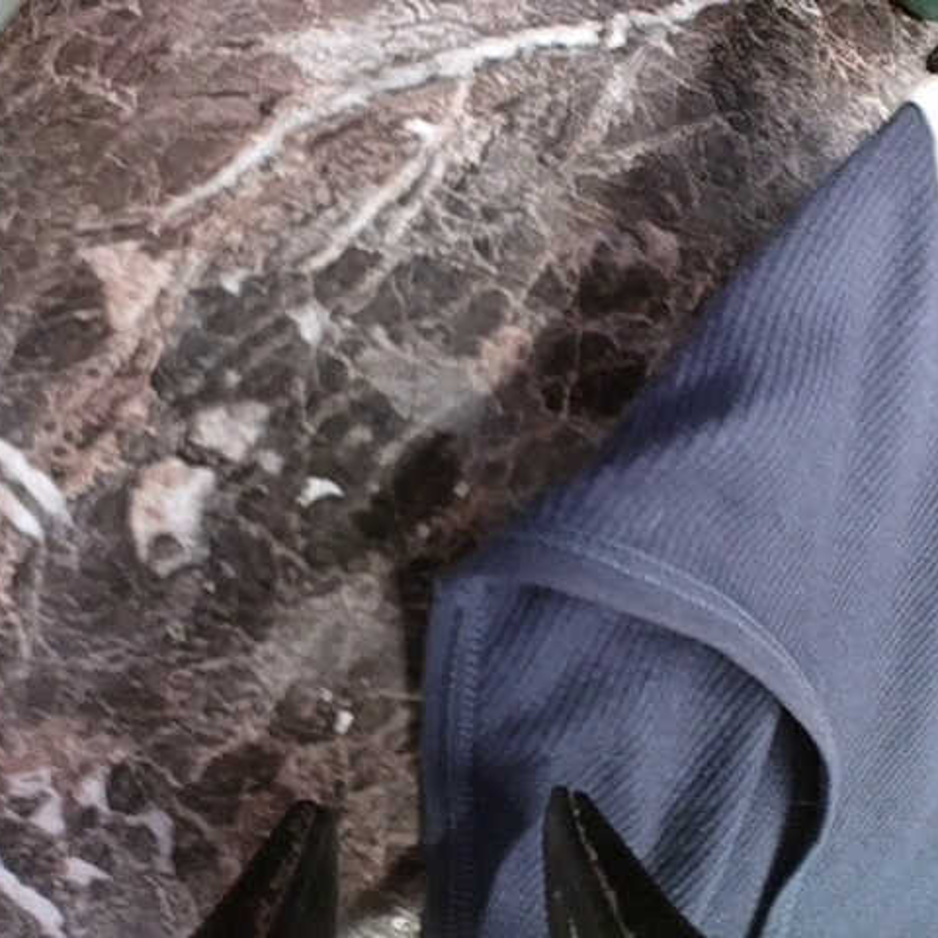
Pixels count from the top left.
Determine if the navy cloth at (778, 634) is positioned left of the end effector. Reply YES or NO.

NO

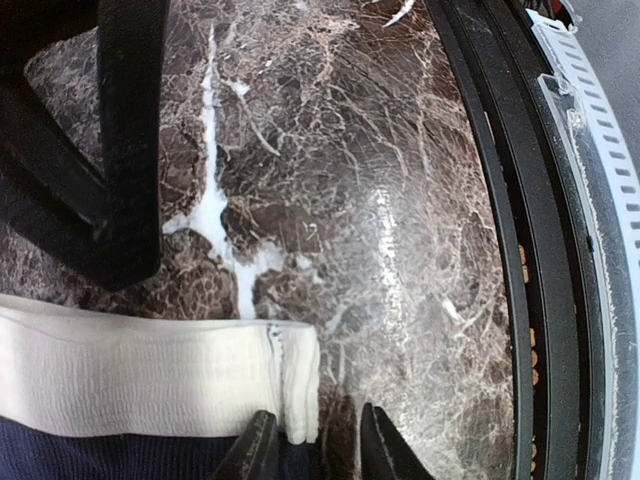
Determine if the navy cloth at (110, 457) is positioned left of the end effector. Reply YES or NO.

YES

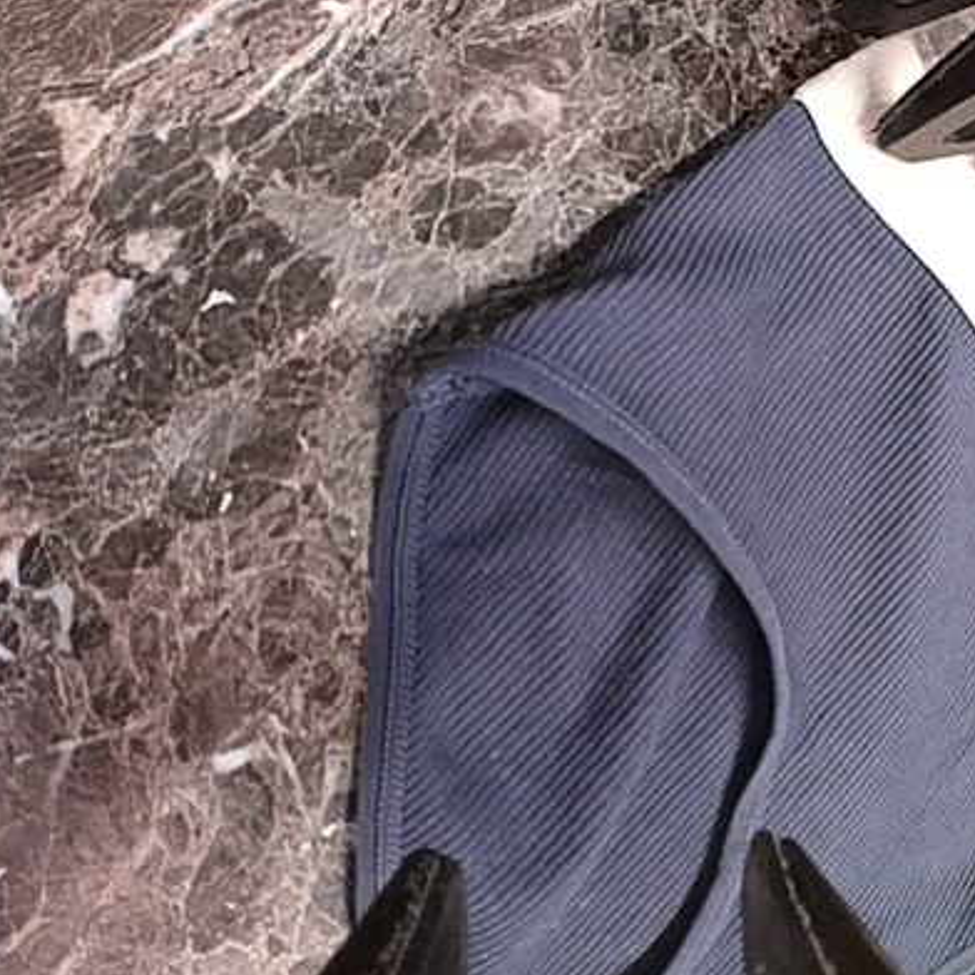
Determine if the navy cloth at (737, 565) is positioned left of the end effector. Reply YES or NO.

NO

